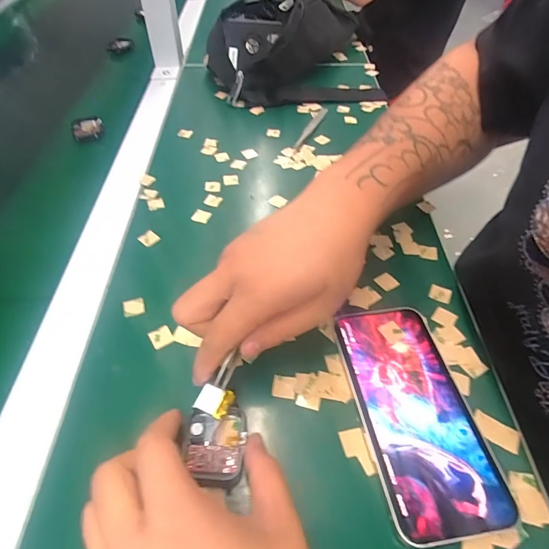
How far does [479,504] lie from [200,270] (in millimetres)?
251

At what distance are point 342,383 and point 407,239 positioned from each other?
0.532 feet

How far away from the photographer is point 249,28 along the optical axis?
0.490 metres

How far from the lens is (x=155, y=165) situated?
16.69 inches

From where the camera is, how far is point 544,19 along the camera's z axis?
0.794 ft

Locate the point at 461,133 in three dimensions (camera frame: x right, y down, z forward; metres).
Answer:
(0.148, -0.113, 0.307)

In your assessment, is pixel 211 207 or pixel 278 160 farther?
pixel 278 160

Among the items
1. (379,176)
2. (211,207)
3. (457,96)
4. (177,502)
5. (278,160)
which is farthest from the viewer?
(278,160)

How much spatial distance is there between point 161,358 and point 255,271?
112 mm

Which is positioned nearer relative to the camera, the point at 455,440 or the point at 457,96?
the point at 455,440

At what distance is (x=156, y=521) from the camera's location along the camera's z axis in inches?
6.31

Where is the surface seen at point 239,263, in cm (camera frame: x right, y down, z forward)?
(-2.2, -0.7, 23.2)

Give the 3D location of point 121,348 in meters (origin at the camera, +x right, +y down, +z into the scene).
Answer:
(-0.115, 0.055, 0.281)

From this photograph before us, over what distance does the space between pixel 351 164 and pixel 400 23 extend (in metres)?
0.924

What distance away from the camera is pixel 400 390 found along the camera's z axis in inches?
10.19

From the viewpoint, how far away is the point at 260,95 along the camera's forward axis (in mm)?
516

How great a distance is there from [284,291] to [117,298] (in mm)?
162

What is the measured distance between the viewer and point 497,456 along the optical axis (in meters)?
0.245

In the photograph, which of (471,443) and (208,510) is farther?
(471,443)

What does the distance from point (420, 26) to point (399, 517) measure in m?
1.168

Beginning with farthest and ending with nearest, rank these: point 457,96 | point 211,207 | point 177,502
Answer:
point 211,207 > point 457,96 > point 177,502

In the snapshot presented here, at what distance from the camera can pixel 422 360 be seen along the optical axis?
27.4 cm

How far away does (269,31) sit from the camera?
1.631ft
